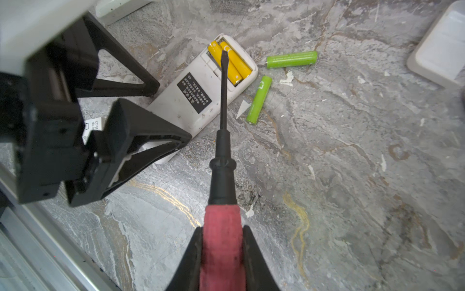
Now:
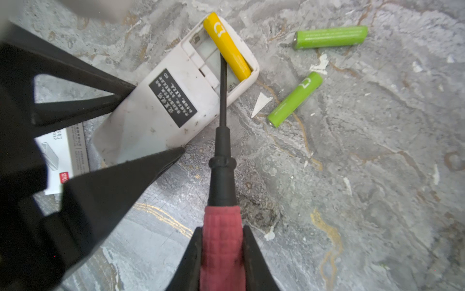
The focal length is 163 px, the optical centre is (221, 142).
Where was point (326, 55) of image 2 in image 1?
[291, 72]
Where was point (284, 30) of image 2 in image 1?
[260, 55]
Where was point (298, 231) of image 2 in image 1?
[273, 209]
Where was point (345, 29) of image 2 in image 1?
[302, 54]
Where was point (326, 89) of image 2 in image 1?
[292, 97]
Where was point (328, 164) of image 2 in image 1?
[295, 154]
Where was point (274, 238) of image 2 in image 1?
[253, 215]
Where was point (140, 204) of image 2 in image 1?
[150, 185]
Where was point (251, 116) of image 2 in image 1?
[236, 117]
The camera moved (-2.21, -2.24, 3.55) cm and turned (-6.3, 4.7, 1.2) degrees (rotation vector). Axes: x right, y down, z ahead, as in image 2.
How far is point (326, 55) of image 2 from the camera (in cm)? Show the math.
In image 1: (291, 72)
Lens distortion: small, but non-square pixels can throw off triangulation
Estimated depth ≈ 11.6 cm
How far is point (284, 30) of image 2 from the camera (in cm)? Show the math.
In image 1: (260, 55)
Lens distortion: small, but non-square pixels can throw off triangulation
Estimated depth ≈ 11.9 cm
